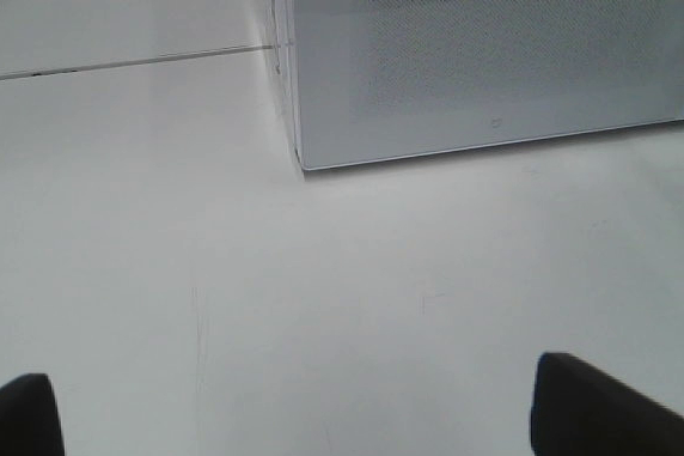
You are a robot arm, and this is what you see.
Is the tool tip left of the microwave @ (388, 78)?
yes
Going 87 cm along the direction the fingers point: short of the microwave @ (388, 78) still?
no
